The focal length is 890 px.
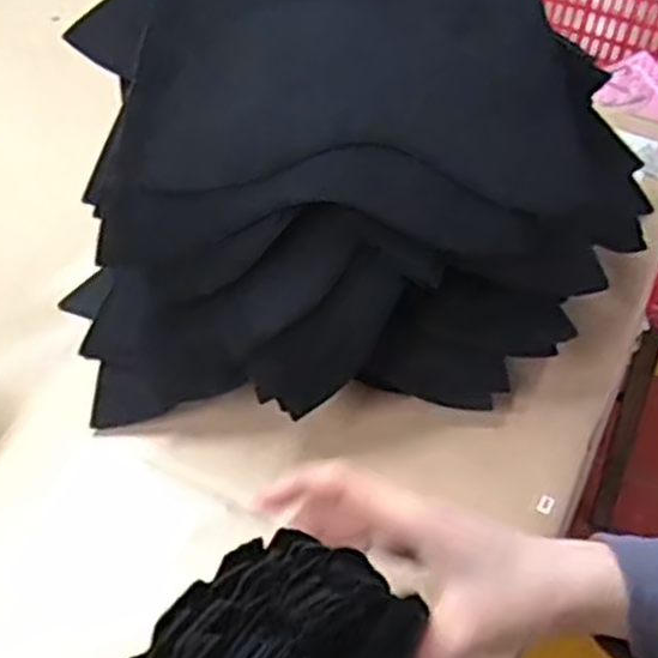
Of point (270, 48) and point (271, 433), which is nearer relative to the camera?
point (270, 48)

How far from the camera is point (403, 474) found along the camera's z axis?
21.78 inches

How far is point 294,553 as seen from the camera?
0.319 metres

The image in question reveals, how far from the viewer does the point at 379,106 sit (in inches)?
18.94

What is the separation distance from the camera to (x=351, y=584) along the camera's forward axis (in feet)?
1.030

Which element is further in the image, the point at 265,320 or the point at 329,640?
the point at 265,320

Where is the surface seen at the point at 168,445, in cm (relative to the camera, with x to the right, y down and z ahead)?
(-10.0, 7.2, 56.3)

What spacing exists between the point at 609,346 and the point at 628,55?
2.217 ft

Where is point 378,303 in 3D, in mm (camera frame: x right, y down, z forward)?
(28, -15, 516)

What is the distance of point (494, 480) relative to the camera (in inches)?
21.87

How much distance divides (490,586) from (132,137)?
0.966 ft

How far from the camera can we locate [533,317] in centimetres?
54.5

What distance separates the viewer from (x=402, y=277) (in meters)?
0.509

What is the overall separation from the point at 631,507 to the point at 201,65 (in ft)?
3.866

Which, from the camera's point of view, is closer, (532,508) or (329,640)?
(329,640)

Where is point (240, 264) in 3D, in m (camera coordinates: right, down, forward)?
(-0.050, -0.037, 0.501)

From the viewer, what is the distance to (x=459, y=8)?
500 millimetres

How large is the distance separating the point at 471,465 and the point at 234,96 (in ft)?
0.870

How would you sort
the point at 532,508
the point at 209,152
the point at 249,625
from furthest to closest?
the point at 532,508, the point at 209,152, the point at 249,625

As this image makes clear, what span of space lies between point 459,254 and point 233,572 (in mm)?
261

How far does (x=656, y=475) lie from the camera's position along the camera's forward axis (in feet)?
4.764

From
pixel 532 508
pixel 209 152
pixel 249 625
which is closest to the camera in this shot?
pixel 249 625

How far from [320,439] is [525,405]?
0.135m
